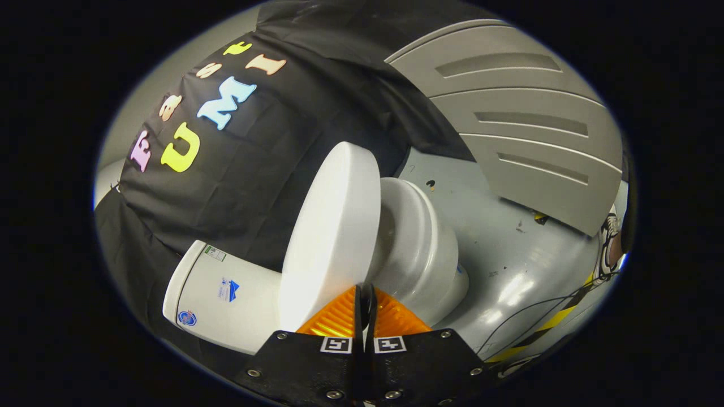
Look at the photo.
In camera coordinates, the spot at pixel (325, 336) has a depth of 73 mm.
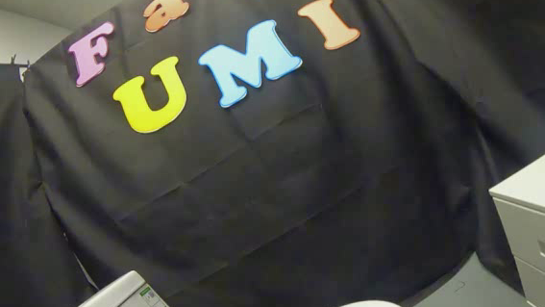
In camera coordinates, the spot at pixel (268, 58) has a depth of 1235 mm.
